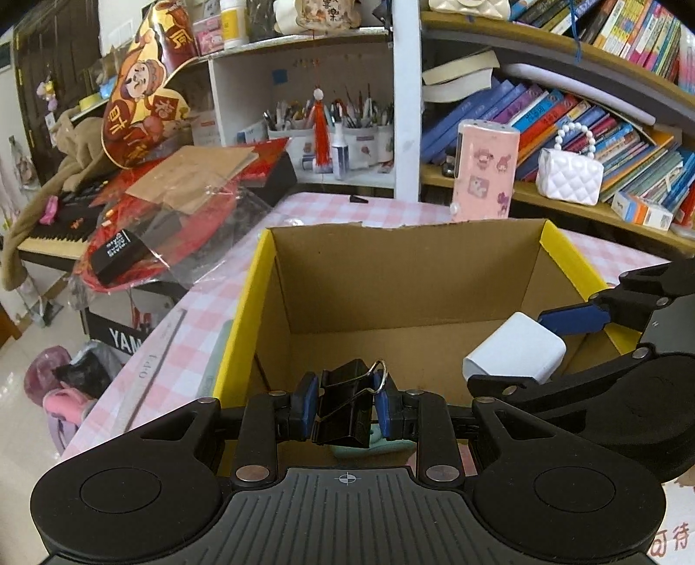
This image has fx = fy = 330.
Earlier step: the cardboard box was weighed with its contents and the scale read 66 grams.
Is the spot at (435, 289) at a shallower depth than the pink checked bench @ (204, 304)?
yes
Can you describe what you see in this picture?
A black gripper is over an open cardboard box on a table with a checked cloth, with shelves of books and stationery behind it.
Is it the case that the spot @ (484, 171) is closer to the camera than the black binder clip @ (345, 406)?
no
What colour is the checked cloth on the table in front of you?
Pink and white
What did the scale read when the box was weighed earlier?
The scale read 66 grams.
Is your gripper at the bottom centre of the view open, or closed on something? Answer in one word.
Closed
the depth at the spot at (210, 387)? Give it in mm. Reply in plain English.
From where the picture was taken, the spot at (210, 387) is about 264mm away.
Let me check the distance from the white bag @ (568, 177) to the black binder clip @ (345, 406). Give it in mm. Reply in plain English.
The white bag @ (568, 177) and the black binder clip @ (345, 406) are 537mm apart.
